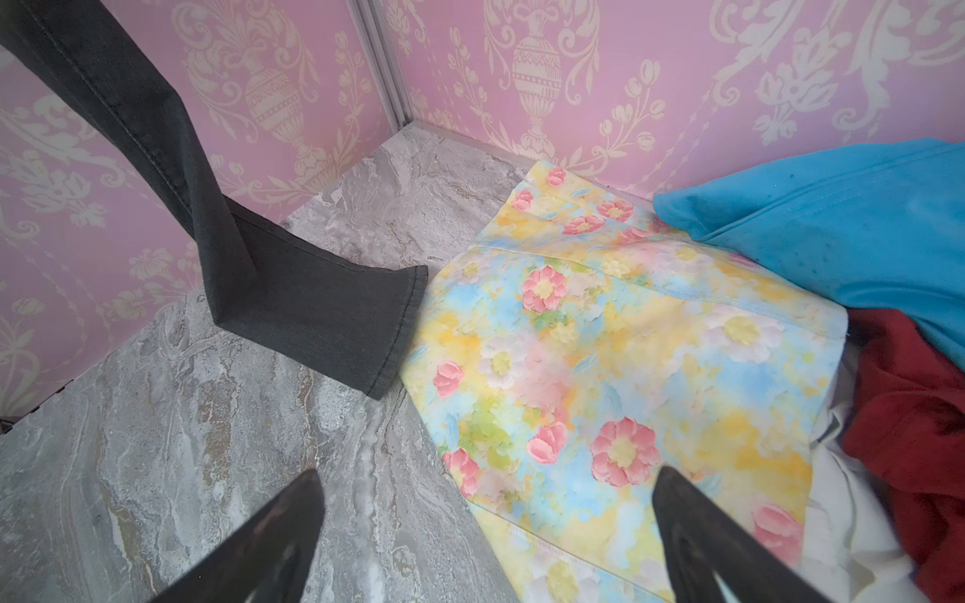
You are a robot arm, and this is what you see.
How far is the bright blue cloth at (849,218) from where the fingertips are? About 338 mm.
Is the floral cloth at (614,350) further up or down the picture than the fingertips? Up.
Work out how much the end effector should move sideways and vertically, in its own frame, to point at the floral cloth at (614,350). 119 mm right, 90 mm down.
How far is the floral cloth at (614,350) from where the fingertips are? About 238 mm.
